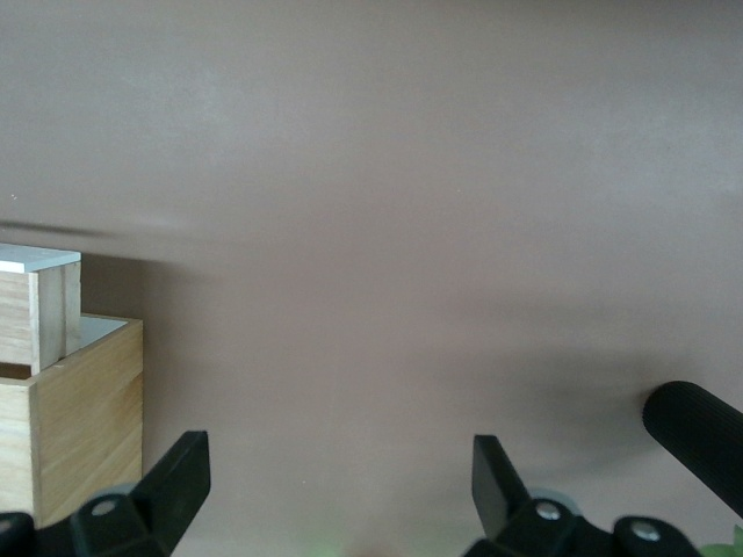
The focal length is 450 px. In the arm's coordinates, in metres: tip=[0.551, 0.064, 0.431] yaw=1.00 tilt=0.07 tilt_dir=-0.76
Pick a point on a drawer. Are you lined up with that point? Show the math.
Drawer: pixel (36, 308)
Spot straight below the gripper: (367, 266)
Error right in the picture ≈ -0.304 m
Error up in the picture ≈ -0.008 m
Picture right, in the arm's axes = (cos(yaw), sin(yaw)) = (cos(1.00), sin(1.00)) = (0.540, 0.841)
Picture up, in the arm's axes = (-sin(yaw), cos(yaw)) = (-0.841, 0.540)
Move = error right · picture right + error up · picture up = -0.304 · (0.540, 0.841) + (-0.008) · (-0.841, 0.540) = (-0.157, -0.260) m
Goal = tip + move = (0.551, 0.064) + (-0.157, -0.260) = (0.394, -0.196) m
Distance to move = √((-0.157)² + (-0.260)²) = 0.304 m
Lined up (within 0.02 m)? 0.304 ≥ 0.02, so no
